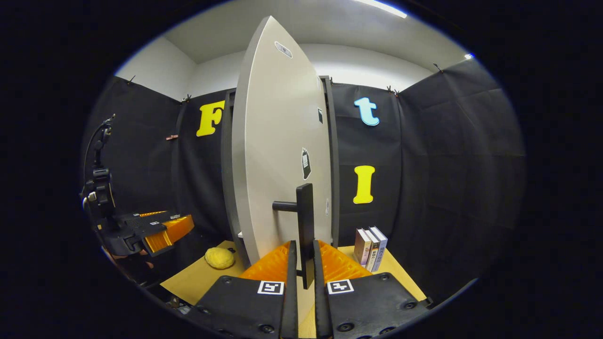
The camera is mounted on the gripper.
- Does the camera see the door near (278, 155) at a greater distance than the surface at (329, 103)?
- no
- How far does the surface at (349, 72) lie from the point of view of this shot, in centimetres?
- 96.8 centimetres
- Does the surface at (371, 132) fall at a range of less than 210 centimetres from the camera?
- yes
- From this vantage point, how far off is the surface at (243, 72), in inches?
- 3.9 inches
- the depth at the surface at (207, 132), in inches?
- 32.1 inches
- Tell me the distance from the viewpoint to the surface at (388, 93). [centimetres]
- 91.7 centimetres
